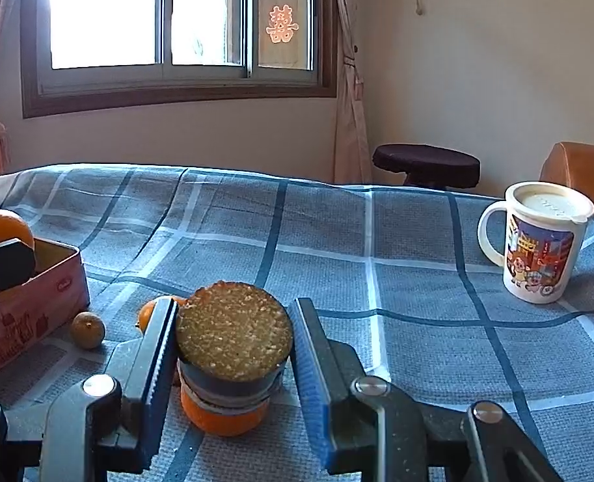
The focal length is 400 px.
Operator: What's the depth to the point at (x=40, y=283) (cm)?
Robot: It's roughly 24.7cm from the lens.
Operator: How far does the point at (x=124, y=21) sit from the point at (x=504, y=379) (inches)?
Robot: ~63.7in
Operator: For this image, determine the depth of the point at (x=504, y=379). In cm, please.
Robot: About 25.2cm.
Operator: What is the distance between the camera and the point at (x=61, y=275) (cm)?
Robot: Close to 26.9cm.
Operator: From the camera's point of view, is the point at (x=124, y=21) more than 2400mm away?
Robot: No.
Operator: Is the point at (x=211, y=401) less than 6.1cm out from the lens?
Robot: No.
